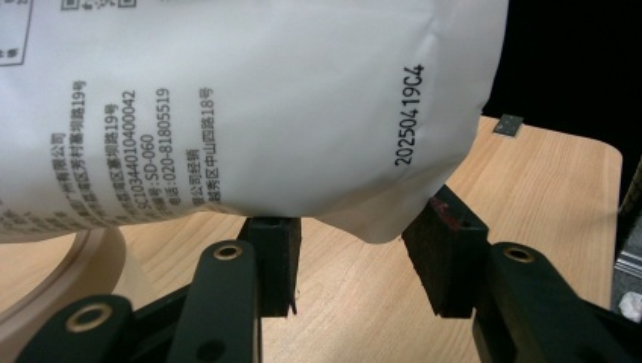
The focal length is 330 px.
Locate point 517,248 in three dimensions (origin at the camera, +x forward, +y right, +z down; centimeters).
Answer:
(7.0, 4.2, 1.4)

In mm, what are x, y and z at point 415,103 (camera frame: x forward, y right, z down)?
(64, 18, -15)

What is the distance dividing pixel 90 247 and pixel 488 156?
302mm

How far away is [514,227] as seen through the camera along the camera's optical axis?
22.7 centimetres

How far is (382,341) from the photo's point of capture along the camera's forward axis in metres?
0.167

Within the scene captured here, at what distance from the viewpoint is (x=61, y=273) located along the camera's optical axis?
94 millimetres

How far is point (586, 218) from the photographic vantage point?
230mm

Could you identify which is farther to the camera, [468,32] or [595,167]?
[595,167]

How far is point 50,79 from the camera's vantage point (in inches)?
2.24

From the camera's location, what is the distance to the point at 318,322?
17.7 centimetres

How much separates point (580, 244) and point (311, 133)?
9.12 inches

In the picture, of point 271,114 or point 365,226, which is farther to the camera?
point 365,226

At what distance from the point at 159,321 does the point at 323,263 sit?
149 mm

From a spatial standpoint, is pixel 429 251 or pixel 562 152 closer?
pixel 429 251

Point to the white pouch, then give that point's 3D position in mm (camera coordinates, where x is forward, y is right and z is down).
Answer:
(250, 106), at (61, -13, -14)

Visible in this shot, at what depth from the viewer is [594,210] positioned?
0.236m

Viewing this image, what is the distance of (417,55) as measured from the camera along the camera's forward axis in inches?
2.38

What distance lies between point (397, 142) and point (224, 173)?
0.035 meters
